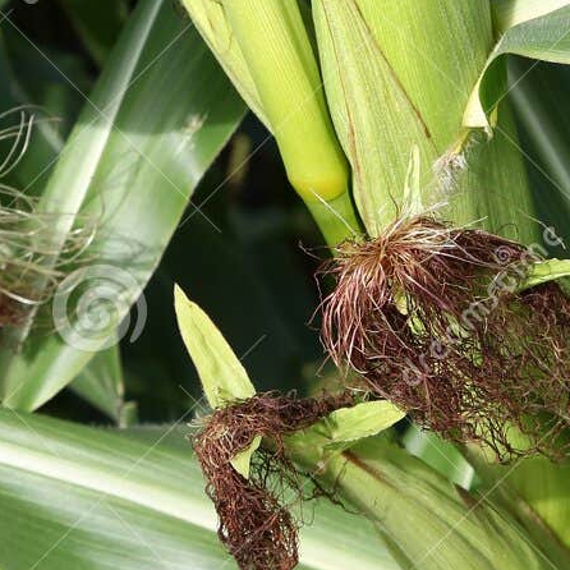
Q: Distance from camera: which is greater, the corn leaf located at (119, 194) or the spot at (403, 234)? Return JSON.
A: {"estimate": "corn leaf located at (119, 194)"}
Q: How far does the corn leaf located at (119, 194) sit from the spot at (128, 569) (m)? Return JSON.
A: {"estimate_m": 0.127}
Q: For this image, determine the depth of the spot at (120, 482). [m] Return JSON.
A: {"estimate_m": 0.745}
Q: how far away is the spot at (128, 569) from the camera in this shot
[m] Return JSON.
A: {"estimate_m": 0.745}
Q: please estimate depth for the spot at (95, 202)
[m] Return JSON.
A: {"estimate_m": 0.802}
